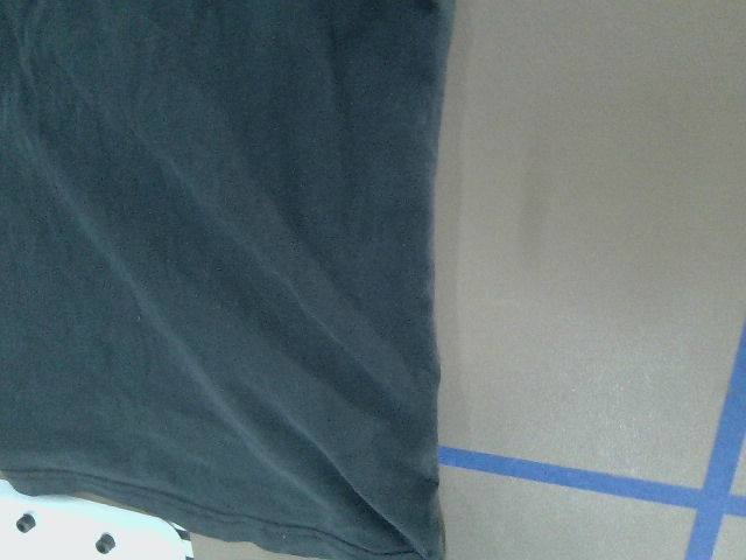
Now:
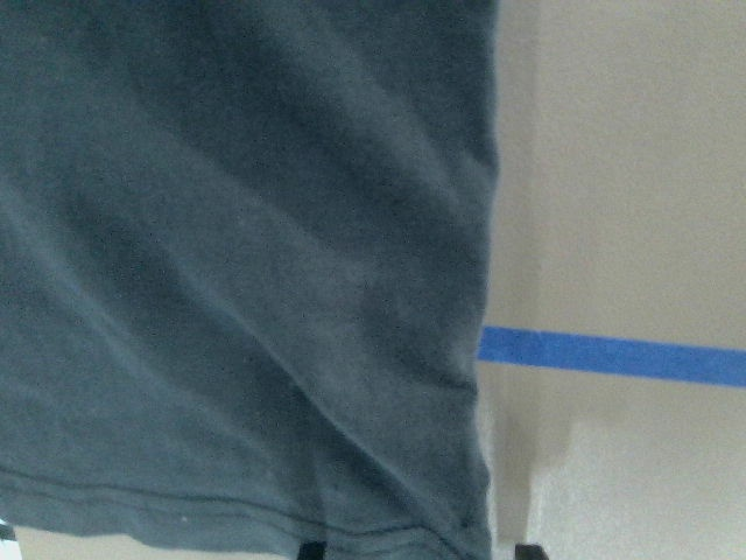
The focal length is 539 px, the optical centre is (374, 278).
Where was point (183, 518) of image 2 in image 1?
[284, 536]
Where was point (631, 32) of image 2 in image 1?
[503, 312]
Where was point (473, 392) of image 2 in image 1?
[435, 483]
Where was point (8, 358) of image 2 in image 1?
[193, 444]
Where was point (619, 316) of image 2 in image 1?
[514, 446]
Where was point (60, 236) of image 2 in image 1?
[224, 392]
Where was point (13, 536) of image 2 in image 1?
[188, 538]
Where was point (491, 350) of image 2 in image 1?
[446, 459]
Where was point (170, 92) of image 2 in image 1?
[278, 331]
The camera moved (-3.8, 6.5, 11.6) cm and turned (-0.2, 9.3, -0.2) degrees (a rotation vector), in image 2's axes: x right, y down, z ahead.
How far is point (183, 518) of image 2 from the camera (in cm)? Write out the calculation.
In image 1: (284, 536)
Lens distortion: small
Corrected for the turn = (284, 536) rotated by (0.2, -9.3, 0.2) degrees = (190, 544)
Parallax in y = 544 - 518 = 26 px
Pixels from centre = 544 - 278 = 266 px
Depth = (focal length · move down - pixels from centre · move ahead) / parallax = (539 · 6.5 - 266 · 11.6) / 26 = (3503.5 - 3085.6) / 26 = 417.9 / 26 = 16.1 cm
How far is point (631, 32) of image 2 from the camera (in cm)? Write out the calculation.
In image 1: (503, 312)
Lens distortion: small
Corrected for the turn = (503, 312) rotated by (0.2, -9.3, 0.2) degrees = (413, 310)
Parallax in y = 310 - 32 = 278 px
Pixels from centre = 310 - 278 = 32 px
Depth = (focal length · move down - pixels from centre · move ahead) / parallax = (539 · 6.5 - 32 · 11.6) / 278 = (3503.5 - 371.2) / 278 = 3132.3 / 278 = 11.3 cm
